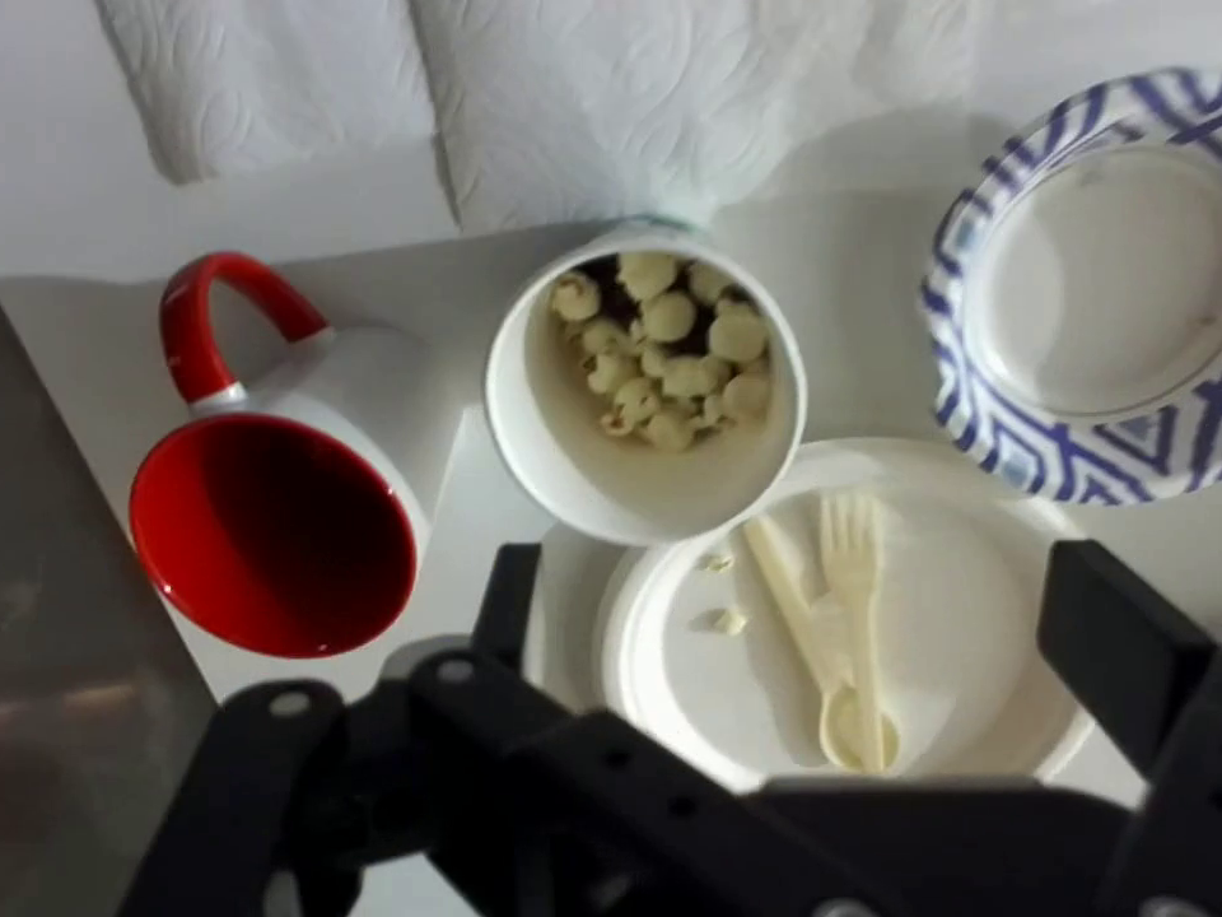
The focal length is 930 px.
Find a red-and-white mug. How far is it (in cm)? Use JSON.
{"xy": [285, 492], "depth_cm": 34.5}
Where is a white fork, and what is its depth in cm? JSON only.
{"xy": [850, 511], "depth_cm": 38.3}
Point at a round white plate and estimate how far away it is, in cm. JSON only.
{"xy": [709, 689], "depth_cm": 43.7}
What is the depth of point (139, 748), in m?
1.48
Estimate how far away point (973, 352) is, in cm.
34.6
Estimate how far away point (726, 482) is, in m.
0.28
